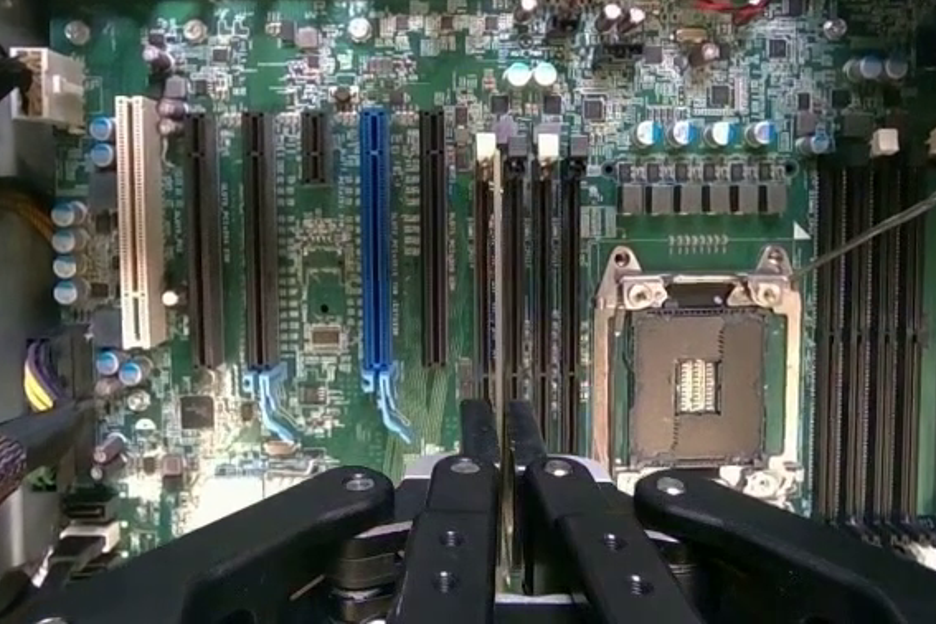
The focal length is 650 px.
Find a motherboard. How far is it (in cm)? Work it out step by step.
Position in the image: (367, 212)
Endpoints: (56, 263), (822, 216)
Apparent span = sqrt((822 - 56)**2 + (263 - 216)**2) = 767 px
Actual span ~ 27.2 cm
Distance from the camera = focal length * actual span / apparent span = 650 * 27.2 / 767 = 23.1 cm
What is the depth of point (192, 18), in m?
0.228
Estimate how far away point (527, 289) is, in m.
0.231
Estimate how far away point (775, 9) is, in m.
0.231
